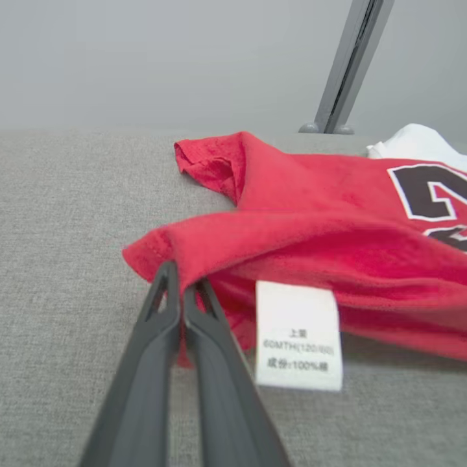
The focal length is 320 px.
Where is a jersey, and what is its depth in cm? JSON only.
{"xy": [400, 232], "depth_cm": 11.1}
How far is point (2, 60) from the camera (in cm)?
54.4
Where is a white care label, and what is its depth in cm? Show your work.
Position in the image: (299, 344)
Opposite edges: (299, 387), (300, 286)
Apparent size = √((300 - 299)² + (387 - 286)²) = 101 px
Physical size ≈ 3.1 cm
Distance = focal length × physical size / apparent size = 320 × 3.1 / 101 = 9.8 cm
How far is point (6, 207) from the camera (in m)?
0.229
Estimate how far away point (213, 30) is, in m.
0.519
